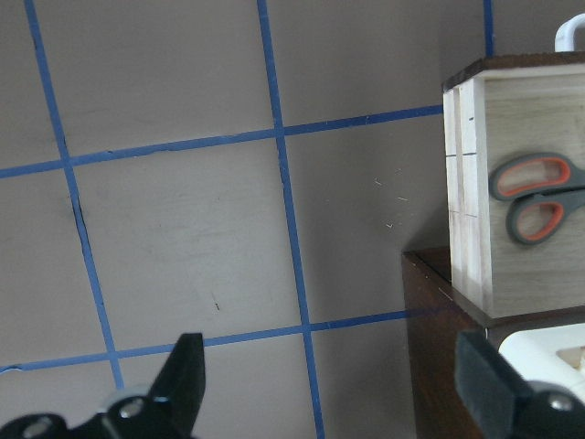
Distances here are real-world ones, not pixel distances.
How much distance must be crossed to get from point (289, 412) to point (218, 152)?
33.4 centimetres

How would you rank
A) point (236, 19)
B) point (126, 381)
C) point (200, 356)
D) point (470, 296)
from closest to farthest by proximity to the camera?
point (200, 356) → point (470, 296) → point (236, 19) → point (126, 381)

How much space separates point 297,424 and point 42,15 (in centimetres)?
55.1

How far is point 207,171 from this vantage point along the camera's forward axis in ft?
1.564

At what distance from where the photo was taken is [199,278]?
50.1 centimetres

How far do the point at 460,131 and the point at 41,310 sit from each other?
0.494 meters

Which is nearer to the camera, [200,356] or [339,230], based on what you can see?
[200,356]

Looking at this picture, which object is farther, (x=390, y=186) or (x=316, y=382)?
(x=316, y=382)

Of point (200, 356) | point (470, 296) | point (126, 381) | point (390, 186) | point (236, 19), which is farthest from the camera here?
point (126, 381)

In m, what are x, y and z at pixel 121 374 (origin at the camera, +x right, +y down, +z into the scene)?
(-0.218, 0.190, 0.521)

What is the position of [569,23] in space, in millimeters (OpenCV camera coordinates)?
(205, -149, 323)

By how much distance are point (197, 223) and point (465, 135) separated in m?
0.299

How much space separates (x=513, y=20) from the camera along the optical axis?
0.458m

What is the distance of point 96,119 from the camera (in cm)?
46.2

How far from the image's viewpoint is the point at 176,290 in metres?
0.502

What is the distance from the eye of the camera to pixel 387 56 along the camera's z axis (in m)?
0.460

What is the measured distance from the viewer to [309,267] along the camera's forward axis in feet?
1.648

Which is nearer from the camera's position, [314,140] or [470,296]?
[470,296]

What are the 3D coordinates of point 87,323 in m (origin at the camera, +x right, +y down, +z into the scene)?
(-0.253, 0.124, 0.507)

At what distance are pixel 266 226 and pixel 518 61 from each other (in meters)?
0.297

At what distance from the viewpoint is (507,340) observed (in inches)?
11.36

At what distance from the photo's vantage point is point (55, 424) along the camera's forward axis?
86mm

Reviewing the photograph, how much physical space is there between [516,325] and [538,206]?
120 mm
